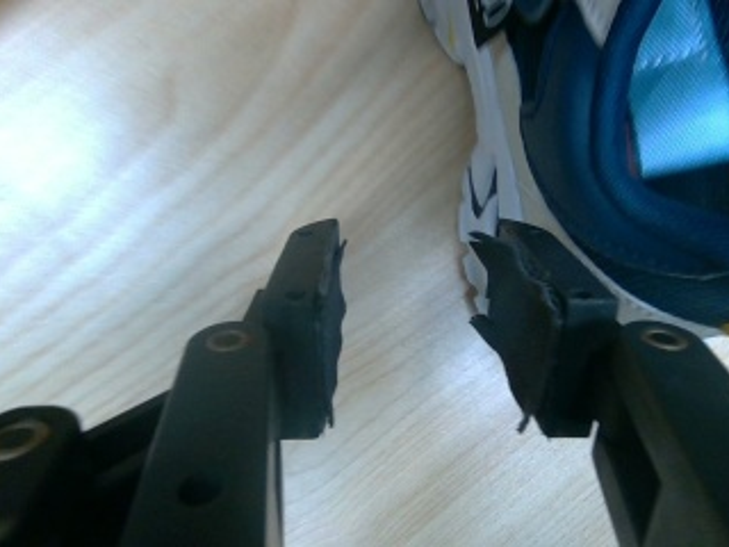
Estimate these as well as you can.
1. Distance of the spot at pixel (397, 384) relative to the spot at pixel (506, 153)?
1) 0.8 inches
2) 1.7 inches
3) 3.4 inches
3
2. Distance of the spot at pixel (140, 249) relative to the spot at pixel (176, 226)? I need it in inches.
0.6 inches.
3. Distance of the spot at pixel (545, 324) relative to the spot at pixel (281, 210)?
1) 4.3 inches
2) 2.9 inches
1
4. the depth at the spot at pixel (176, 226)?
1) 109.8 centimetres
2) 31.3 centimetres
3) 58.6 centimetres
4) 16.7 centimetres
4
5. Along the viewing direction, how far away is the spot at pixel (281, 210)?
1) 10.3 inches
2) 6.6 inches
2
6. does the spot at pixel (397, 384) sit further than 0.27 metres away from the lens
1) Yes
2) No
2
